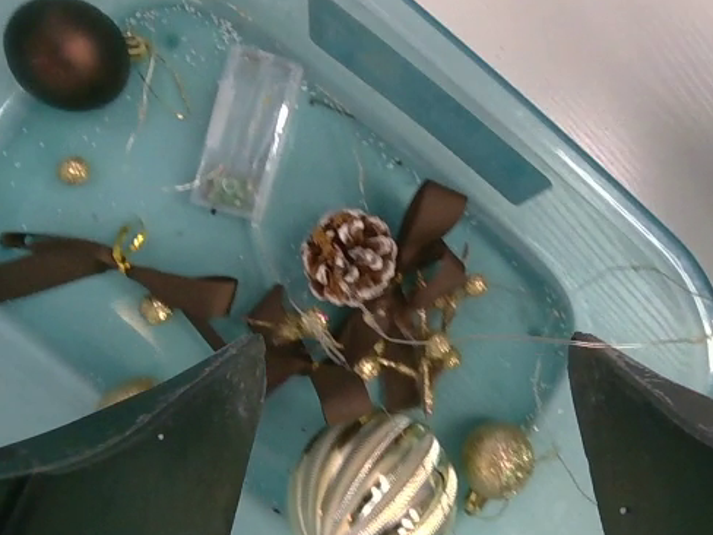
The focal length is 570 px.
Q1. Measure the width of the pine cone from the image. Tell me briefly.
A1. Around 1.7 inches, I'd say.

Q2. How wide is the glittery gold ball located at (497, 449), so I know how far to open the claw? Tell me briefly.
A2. Around 1.3 inches, I'd say.

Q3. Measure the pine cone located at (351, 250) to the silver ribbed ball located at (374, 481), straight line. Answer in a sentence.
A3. I get 4.0 inches.

